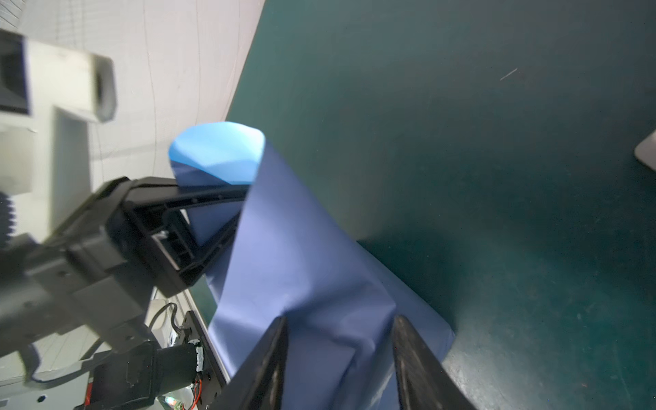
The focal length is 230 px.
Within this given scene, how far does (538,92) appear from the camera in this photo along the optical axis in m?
0.190

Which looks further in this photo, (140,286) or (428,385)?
(140,286)

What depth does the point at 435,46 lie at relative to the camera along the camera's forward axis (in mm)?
259

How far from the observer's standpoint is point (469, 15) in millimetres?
242

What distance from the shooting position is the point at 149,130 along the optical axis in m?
0.522

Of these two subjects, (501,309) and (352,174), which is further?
(352,174)

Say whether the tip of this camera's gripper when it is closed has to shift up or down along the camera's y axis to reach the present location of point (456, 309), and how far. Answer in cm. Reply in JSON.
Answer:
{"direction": "down", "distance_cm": 3.7}

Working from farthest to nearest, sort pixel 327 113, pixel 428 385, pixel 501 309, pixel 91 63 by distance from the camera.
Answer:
pixel 327 113 → pixel 501 309 → pixel 91 63 → pixel 428 385

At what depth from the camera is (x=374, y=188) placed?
26.9 cm

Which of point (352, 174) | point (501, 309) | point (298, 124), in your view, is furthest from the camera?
point (298, 124)

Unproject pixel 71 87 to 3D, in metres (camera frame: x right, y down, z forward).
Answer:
(-0.124, -0.048, 0.106)

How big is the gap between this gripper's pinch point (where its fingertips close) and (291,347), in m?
0.023

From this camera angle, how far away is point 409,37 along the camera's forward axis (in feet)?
0.935

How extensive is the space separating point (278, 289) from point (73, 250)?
0.305 ft

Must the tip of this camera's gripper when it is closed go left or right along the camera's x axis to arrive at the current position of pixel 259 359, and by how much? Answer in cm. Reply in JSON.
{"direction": "left", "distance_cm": 2.5}

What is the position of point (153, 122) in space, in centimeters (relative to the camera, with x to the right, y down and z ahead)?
(-42.1, -16.1, 52.3)

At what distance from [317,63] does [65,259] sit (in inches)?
15.17

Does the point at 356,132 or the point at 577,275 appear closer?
the point at 577,275

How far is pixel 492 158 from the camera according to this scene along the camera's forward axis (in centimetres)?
20.1

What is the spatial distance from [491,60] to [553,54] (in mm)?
45

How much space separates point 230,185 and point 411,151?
0.183 metres

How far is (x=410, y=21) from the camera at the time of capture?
11.39 inches

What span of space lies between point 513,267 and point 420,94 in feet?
0.600

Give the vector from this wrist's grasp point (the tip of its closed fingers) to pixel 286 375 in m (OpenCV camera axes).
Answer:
(-0.020, 0.019, 0.001)

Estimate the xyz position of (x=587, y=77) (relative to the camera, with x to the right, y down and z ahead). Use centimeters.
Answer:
(18.8, -8.5, 17.3)

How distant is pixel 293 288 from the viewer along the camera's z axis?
0.102 meters

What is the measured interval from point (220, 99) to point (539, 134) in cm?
66.0
